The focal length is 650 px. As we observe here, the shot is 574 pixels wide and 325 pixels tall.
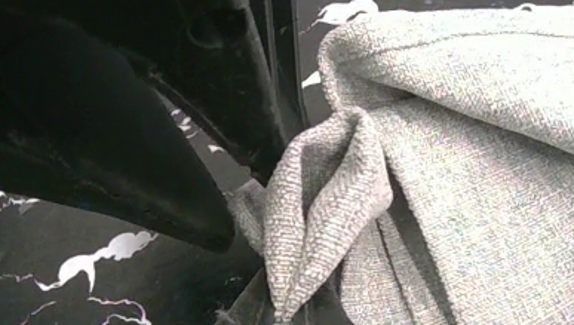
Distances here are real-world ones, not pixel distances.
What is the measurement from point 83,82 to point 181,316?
7.7 centimetres

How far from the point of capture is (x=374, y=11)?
9.02 inches

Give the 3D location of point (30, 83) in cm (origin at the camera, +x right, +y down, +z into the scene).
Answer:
(-4.4, -1.3, 11.3)

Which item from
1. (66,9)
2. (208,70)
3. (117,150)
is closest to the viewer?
(66,9)

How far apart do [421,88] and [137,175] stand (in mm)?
83

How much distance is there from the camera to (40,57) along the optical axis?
0.385 feet

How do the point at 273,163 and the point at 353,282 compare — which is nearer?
the point at 273,163

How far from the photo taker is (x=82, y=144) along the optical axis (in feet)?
0.389

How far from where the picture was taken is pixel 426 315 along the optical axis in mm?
158

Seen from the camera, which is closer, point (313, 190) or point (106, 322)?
point (313, 190)

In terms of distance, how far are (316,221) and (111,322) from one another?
2.98 inches

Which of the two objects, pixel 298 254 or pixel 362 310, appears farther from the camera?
pixel 362 310

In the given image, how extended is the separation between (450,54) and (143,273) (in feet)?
0.348

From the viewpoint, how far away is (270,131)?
4.86 inches

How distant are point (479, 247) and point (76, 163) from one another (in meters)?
0.101

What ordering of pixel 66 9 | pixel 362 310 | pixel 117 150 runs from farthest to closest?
pixel 362 310 → pixel 117 150 → pixel 66 9

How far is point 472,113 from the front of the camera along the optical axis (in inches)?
6.72

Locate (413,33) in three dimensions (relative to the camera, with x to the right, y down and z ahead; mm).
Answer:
(35, -36, 180)

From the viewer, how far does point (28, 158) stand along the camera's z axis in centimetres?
10.9

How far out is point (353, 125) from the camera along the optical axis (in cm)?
15.6

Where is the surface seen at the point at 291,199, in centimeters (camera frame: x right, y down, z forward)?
(0.1, 0.8, 13.4)

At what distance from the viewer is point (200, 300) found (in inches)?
7.01

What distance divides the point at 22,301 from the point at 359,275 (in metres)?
0.098
